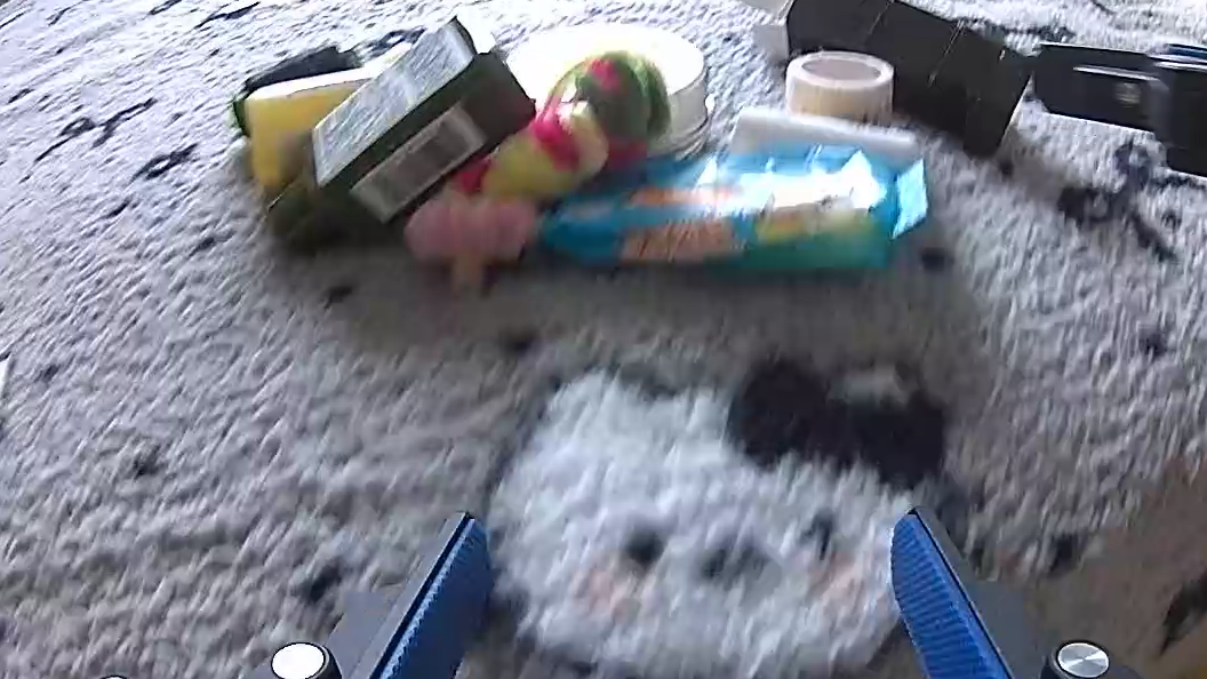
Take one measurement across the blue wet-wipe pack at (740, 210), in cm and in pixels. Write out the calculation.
Actual size: about 9.3 cm
Edge pixels: (544, 216), (926, 206)
Apparent size = sqrt((926 - 544)^2 + (216 - 206)^2) = 382 px
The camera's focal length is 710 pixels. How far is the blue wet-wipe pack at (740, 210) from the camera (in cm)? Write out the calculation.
Depth = focal length * actual size / apparent size = 710 * 9.3 / 382 = 17.3 cm
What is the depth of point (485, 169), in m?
0.170
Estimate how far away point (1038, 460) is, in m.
0.143
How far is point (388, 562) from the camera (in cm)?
12.0
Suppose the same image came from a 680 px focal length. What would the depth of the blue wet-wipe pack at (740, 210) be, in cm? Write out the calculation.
Depth = focal length * actual size / apparent size = 680 * 9.3 / 382 = 16.6 cm
